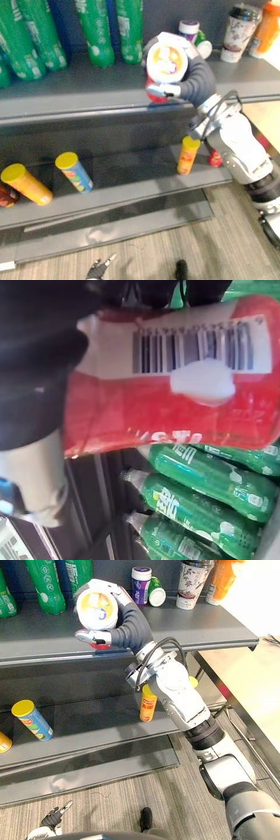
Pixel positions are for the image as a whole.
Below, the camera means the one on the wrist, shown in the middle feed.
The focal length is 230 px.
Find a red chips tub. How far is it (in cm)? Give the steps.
Pixel: (179, 379)
Opposite edges: (179, 311), (184, 442)
Apparent span = √((184 - 179)² + (442 - 311)²) = 131 px
Actual span ≈ 5.0 cm
Depth = focal length × actual span / apparent span = 230 × 5.0 / 131 = 8.8 cm
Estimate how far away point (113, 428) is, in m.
0.086
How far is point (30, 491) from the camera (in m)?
0.073
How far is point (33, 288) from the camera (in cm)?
4.5
